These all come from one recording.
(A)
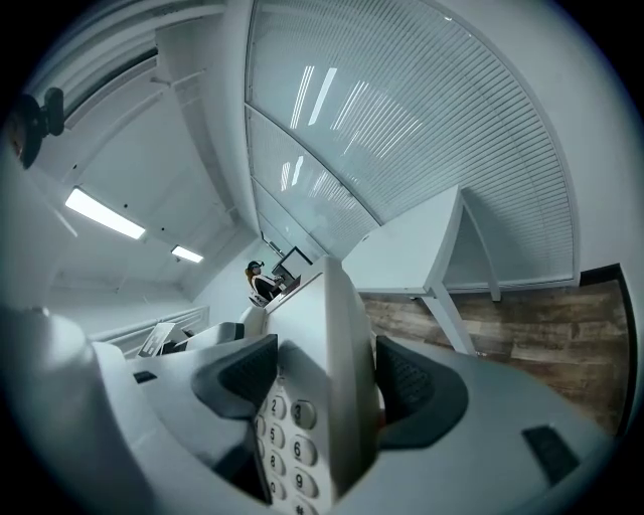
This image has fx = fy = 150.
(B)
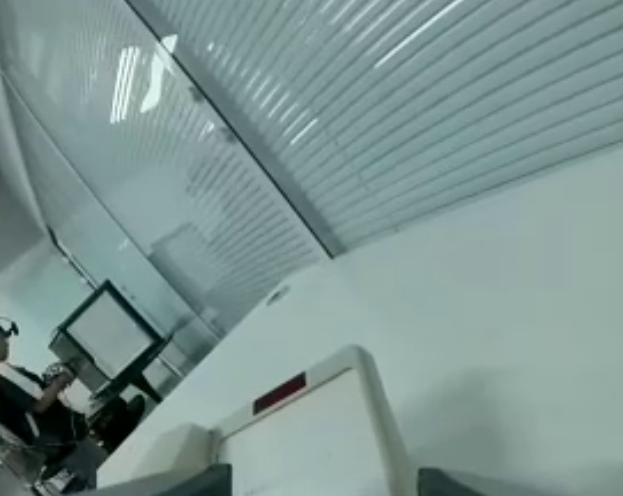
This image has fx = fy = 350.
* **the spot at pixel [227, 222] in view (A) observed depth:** 449 centimeters
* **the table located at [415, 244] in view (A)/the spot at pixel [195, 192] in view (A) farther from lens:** the spot at pixel [195, 192] in view (A)
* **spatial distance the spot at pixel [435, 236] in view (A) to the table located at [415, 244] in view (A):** 8 centimeters
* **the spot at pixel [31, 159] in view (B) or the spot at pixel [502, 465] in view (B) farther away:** the spot at pixel [31, 159] in view (B)
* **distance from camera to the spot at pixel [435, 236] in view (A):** 41 centimeters
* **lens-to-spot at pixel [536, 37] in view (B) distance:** 31 centimeters
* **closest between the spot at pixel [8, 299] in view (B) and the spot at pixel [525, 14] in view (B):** the spot at pixel [525, 14] in view (B)
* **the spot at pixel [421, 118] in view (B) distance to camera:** 45 centimeters
